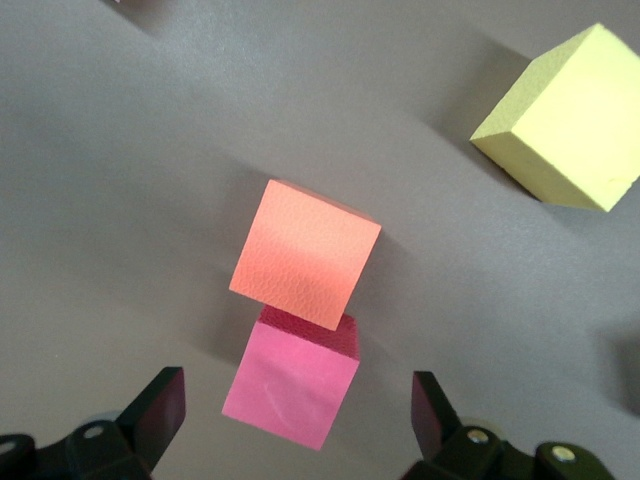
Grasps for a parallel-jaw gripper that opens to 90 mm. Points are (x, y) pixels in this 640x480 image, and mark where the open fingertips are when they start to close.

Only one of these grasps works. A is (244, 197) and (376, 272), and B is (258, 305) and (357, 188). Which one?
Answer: A

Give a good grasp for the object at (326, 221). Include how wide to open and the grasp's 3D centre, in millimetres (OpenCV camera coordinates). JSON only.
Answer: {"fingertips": [[241, 219], [372, 274]], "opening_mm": 82, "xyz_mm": [-9, 2, 224]}

